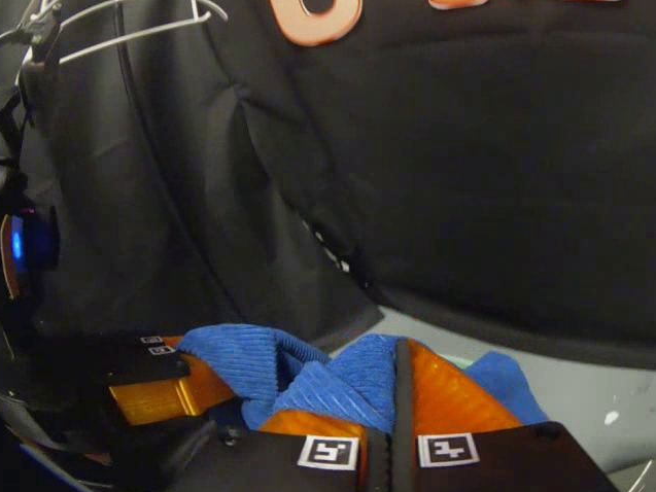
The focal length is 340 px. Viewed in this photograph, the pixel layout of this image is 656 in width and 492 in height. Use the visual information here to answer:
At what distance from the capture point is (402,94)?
1.836 feet

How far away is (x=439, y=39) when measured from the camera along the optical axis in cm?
44.4

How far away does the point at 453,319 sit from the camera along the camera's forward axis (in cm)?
84.6

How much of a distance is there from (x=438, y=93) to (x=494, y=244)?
377mm

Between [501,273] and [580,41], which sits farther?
[501,273]

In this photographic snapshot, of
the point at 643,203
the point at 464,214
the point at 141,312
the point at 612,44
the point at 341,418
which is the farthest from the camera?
the point at 141,312

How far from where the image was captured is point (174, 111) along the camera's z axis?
75.9cm

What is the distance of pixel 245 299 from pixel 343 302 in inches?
11.58

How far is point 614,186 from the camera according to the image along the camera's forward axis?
415 mm

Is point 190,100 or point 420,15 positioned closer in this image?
point 420,15

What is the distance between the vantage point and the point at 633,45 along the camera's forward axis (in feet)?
0.80

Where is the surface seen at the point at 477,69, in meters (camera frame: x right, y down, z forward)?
(0.247, -0.340, 0.443)

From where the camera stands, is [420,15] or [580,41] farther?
[420,15]

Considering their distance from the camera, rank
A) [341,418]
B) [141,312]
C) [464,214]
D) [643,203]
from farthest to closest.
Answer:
[141,312], [464,214], [643,203], [341,418]

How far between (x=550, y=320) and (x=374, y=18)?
34.57 inches

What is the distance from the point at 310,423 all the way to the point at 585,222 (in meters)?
0.64

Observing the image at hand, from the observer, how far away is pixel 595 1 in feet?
0.78

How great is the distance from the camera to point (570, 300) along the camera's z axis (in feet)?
1.98

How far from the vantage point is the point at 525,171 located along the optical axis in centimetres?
50.6

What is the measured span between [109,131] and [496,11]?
1004 mm

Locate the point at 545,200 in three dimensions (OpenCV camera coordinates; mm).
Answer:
(404, -88, 514)

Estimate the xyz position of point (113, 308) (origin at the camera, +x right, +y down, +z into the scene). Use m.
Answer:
(-0.752, 0.267, 0.956)

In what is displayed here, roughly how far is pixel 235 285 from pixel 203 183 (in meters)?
0.34
